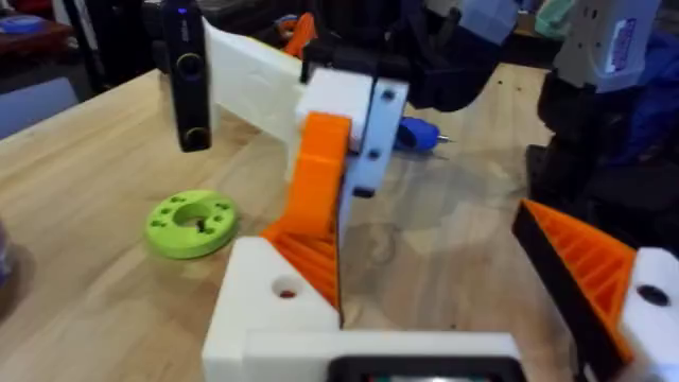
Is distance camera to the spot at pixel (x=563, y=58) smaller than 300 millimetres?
No.
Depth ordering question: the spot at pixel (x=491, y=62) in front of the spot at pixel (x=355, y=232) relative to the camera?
Yes.
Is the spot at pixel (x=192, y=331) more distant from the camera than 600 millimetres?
No.
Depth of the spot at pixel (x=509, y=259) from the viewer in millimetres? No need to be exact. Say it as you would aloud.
Three hundred ninety-five millimetres.
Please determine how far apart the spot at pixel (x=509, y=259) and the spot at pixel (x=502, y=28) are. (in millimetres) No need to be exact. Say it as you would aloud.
Two hundred twenty-four millimetres.
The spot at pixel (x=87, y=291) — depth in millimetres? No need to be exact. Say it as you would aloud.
Three hundred forty-three millimetres.
